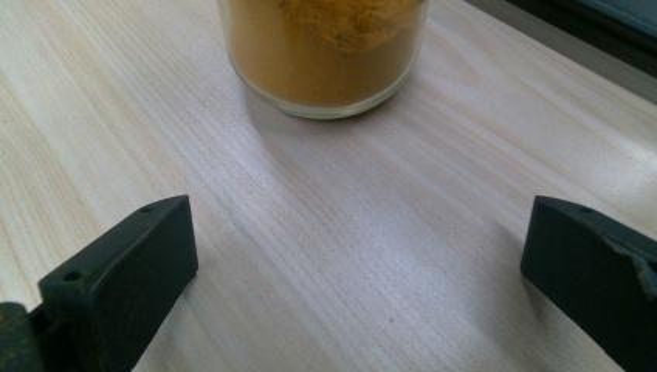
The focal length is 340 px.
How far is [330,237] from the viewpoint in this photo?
0.411 ft

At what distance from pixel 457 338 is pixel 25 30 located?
24.1 centimetres

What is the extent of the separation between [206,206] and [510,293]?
0.377 ft

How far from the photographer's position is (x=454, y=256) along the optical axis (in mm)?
123

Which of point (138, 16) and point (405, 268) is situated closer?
point (405, 268)

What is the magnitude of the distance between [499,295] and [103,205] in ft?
0.496

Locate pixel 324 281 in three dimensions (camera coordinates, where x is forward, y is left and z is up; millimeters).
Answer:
(118, 1, -34)

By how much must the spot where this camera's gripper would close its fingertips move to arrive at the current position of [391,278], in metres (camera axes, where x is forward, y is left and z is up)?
(0.006, -0.014, -0.026)

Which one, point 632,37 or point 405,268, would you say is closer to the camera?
point 405,268

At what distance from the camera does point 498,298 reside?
11.6 centimetres

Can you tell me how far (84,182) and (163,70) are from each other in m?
0.064

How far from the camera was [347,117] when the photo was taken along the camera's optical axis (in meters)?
0.152

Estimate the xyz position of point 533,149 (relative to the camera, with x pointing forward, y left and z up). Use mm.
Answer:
(144, -88, 15)

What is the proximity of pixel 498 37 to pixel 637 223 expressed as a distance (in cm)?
10.8

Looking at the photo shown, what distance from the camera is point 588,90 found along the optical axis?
160 millimetres

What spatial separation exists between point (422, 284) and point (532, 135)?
3.35 inches

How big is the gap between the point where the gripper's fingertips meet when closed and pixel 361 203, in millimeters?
20

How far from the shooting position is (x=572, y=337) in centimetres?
11.1

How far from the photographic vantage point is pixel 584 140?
147 mm

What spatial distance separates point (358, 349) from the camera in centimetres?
10.9

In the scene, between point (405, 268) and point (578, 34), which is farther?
point (578, 34)

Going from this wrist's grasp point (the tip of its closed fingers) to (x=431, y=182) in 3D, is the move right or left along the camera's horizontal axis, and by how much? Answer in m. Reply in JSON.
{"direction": "right", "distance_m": 0.033}

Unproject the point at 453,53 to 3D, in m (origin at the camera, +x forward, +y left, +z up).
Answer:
(0.169, -0.063, 0.066)

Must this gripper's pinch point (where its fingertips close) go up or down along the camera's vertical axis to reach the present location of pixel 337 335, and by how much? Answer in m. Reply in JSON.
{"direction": "down", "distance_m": 0.043}

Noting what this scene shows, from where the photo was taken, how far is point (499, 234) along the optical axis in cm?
12.7
